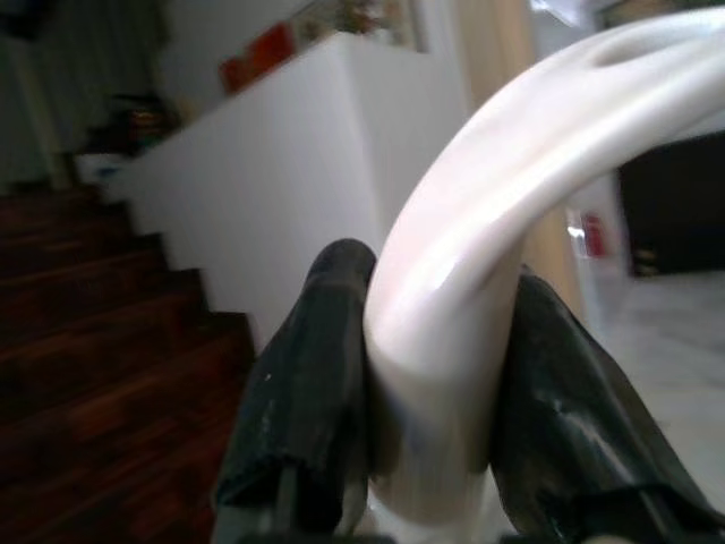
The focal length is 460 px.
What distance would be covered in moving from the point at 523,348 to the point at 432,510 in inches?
1.22

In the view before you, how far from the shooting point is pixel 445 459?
0.07 m

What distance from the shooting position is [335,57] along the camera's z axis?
0.86 m

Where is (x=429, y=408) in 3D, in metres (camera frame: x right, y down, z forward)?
(0.009, 0.019, 0.062)

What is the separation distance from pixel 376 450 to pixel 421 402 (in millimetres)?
12

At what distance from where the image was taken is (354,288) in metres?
0.07

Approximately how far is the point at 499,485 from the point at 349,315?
3.3cm

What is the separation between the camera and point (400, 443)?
0.07 meters

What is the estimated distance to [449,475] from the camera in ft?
0.22

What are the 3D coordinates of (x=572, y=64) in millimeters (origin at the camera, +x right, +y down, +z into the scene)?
(29, -28, 63)

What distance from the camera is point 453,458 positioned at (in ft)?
0.22

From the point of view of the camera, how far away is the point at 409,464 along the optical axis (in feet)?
0.22

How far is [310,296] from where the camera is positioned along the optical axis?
2.64 inches

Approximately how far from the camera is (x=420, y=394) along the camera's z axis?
6.1 cm

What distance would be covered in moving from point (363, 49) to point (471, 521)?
936mm

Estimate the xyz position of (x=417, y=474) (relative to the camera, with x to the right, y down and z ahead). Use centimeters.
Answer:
(0.8, 3.0, 6.7)
